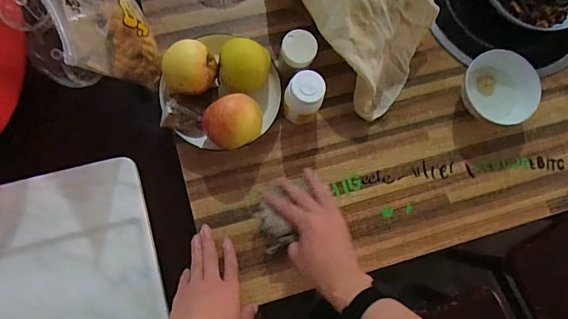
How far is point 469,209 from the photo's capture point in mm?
645

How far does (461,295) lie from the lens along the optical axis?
1039 millimetres

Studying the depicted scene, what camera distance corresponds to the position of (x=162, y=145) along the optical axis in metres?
0.64

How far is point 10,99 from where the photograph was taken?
537mm

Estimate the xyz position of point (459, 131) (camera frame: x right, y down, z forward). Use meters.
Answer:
(0.275, -0.044, 0.662)

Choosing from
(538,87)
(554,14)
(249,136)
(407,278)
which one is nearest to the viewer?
(249,136)

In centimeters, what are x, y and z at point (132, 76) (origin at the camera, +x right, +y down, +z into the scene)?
(-21.5, -11.8, 60.0)

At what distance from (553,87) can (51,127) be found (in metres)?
0.81

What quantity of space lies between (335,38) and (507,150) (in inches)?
13.11

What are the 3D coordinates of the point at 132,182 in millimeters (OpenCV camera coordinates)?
(-214, 32, 595)

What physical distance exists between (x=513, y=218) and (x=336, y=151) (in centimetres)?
29.1

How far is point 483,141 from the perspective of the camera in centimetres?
66.1

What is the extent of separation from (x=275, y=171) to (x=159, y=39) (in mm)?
269

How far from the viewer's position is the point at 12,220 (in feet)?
1.89

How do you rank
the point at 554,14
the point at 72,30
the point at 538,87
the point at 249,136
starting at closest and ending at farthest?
the point at 72,30 < the point at 249,136 < the point at 538,87 < the point at 554,14

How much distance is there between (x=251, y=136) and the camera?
568 mm

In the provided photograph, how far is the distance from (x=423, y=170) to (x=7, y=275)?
0.60 metres

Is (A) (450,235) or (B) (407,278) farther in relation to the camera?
(B) (407,278)

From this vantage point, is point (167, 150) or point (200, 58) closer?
point (200, 58)

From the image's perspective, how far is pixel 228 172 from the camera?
24.42 inches

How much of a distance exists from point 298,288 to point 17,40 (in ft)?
1.58

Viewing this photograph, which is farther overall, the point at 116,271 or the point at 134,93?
the point at 134,93

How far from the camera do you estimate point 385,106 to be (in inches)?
25.93
